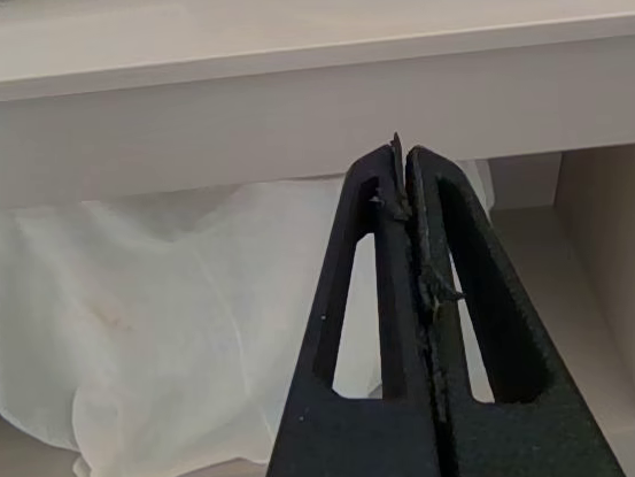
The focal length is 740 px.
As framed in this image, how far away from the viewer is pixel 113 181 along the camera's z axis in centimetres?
48.6

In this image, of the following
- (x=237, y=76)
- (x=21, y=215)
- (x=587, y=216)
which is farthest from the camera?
(x=587, y=216)

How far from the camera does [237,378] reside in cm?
73.0

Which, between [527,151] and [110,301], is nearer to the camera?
[527,151]

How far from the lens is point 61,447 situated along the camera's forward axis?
807mm

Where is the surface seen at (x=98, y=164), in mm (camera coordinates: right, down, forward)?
(-138, -47, 474)

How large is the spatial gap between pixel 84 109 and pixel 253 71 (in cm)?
10.3

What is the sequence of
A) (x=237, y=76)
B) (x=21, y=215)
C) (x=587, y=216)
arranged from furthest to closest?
(x=587, y=216) → (x=21, y=215) → (x=237, y=76)

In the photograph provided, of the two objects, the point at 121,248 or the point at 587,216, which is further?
the point at 587,216

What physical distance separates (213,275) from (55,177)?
0.223 m

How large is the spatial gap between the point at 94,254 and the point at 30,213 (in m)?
0.066

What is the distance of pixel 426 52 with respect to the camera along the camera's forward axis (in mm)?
424

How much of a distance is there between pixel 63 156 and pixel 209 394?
1.135ft

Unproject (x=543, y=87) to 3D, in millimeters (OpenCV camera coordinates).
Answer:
(140, -93, 454)

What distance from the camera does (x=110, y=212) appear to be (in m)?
0.640

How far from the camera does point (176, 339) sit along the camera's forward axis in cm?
71.6

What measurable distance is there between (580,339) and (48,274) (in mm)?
568

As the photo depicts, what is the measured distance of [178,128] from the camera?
45.7 centimetres

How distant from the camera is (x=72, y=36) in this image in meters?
0.448

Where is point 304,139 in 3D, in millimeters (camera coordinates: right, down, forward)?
(-8, -63, 470)

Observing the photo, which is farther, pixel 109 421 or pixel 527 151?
pixel 109 421

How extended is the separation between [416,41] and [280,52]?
3.03 inches

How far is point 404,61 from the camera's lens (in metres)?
0.431
